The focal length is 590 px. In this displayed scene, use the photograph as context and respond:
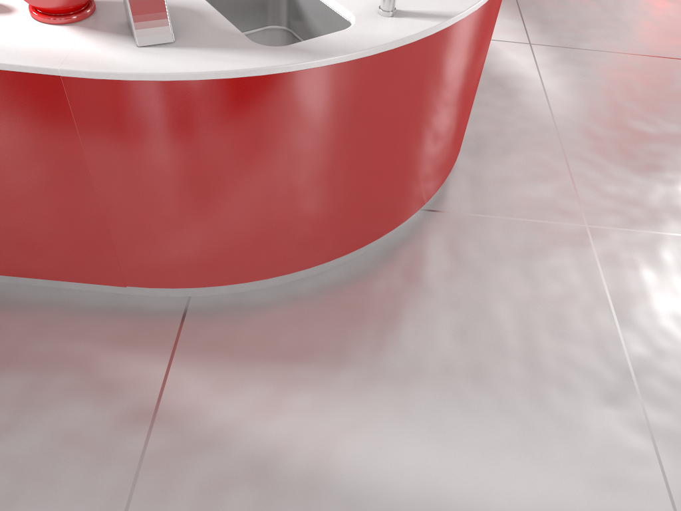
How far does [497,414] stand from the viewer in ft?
5.95

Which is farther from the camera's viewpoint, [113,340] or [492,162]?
[492,162]

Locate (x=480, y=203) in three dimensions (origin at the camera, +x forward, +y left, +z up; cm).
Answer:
(246, -58, 22)

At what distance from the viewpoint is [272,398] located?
1.79m

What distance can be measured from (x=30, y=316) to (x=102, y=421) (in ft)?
1.58

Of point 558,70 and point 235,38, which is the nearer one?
point 235,38

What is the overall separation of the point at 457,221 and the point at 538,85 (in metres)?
1.21

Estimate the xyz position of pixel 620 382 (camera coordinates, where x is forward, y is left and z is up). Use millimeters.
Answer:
(1924, -914, -413)

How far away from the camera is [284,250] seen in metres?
1.91

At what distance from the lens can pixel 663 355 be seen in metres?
2.01

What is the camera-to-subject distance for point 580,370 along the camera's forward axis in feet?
6.38

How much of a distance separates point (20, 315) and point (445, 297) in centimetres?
143

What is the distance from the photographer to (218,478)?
1621 millimetres

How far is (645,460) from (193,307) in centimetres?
149

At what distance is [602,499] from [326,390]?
2.76 feet

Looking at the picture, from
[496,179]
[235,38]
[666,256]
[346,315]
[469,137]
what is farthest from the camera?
[469,137]

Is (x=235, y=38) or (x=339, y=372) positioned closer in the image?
(x=235, y=38)

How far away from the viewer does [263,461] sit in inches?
65.4

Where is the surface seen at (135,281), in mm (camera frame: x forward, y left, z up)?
(1895, 659, -82)

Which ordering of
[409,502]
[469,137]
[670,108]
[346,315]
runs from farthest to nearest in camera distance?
[670,108] > [469,137] > [346,315] > [409,502]

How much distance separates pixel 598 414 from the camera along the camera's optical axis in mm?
1839

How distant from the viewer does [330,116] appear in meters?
1.59

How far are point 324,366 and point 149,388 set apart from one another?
1.76 ft
